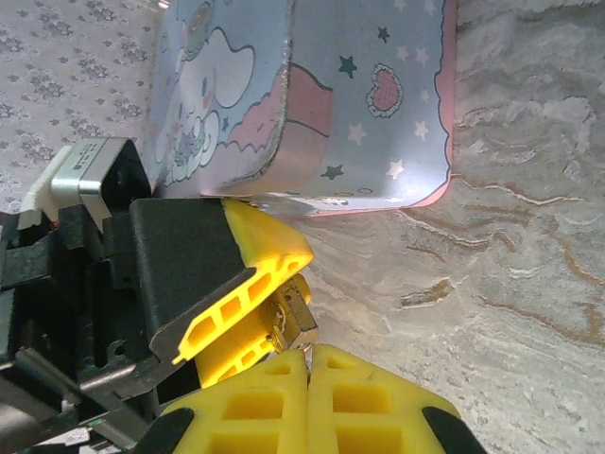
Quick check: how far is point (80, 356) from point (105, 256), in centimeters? 3.3 centimeters.
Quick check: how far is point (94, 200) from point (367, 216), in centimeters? 12.2 centimeters.
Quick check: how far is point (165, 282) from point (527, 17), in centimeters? 14.1 centimeters.
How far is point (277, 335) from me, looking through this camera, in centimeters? 15.3 centimeters.
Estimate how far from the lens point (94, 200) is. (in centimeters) 16.1 centimeters.
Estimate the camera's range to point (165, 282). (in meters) 0.109 meters.
